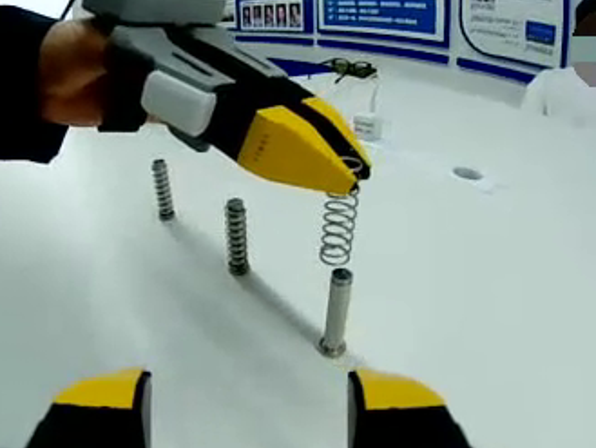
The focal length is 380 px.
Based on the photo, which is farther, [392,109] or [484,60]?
[484,60]

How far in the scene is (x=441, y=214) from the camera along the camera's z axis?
36.5cm

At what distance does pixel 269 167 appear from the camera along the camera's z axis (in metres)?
0.15

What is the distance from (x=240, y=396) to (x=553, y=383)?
0.624 ft

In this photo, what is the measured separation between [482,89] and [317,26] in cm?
148.6

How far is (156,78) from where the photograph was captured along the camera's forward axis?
0.14m

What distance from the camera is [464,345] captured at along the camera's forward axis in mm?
221

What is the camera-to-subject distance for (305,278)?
280 mm

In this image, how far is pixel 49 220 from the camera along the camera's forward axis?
33.7cm

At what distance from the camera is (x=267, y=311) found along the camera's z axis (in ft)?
0.82

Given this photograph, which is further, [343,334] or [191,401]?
[343,334]

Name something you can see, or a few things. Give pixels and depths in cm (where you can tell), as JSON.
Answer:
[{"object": "spring", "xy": [339, 229]}, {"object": "pin", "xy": [336, 312], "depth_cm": 20.1}]

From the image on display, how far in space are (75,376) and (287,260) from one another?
177mm

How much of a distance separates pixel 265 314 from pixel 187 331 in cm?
5.2

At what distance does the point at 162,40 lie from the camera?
0.16 m

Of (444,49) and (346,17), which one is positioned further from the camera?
(346,17)

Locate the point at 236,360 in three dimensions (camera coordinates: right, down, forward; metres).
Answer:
(-0.034, 0.080, 0.211)

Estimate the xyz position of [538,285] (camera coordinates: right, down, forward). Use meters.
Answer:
(0.198, 0.053, 0.265)
